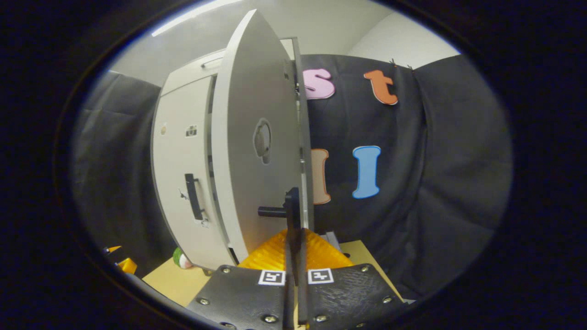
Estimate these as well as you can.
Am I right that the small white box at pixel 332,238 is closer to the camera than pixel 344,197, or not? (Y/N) Y
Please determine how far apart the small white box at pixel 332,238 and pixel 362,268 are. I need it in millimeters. About 576 mm, straight-line.
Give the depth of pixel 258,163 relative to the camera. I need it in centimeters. Roughly 15 cm from the viewpoint.
